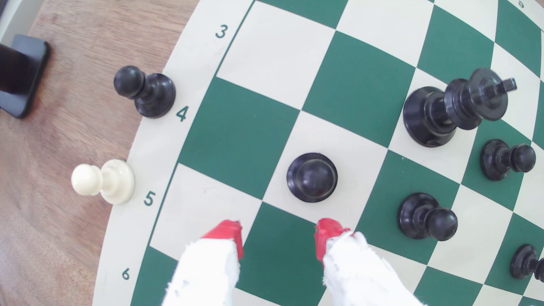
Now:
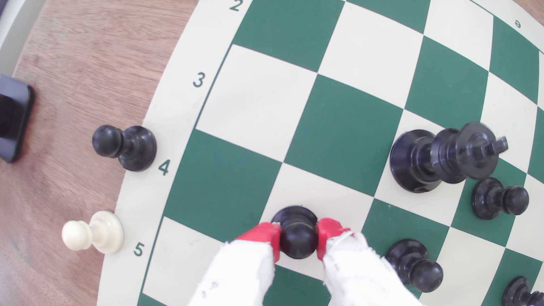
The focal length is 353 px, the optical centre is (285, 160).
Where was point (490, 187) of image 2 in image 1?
[498, 148]
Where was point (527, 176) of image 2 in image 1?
[532, 143]
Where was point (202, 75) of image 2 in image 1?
[225, 27]
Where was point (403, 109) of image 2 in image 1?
[415, 67]
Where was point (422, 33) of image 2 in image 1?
[433, 2]
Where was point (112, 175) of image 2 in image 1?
[127, 123]
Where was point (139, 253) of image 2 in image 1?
[149, 203]
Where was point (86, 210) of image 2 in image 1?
[96, 160]
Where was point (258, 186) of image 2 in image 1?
[276, 132]
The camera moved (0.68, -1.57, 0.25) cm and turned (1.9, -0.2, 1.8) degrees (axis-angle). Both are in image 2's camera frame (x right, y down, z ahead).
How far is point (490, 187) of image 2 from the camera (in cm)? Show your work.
Same point in image 1: (498, 148)
Lens distortion: too large to triangulate
Depth ≈ 12.3 cm
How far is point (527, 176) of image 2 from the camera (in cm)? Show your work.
Same point in image 1: (532, 143)
Lens distortion: too large to triangulate
Depth ≈ 13.0 cm
